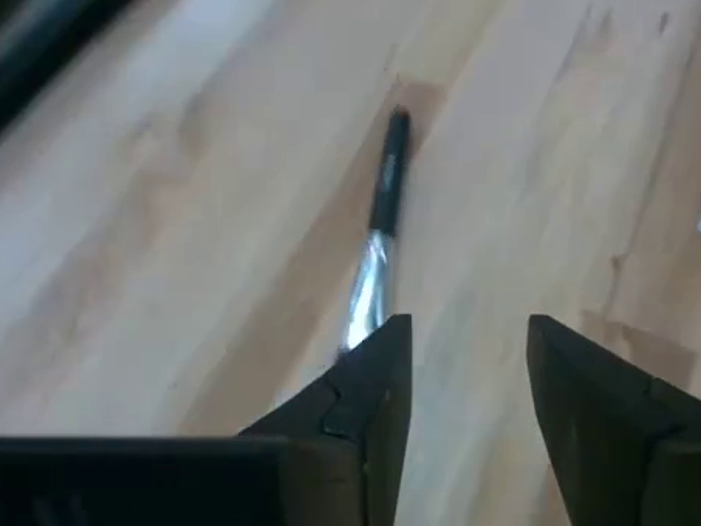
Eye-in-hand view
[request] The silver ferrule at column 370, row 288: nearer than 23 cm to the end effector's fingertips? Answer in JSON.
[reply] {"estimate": true}
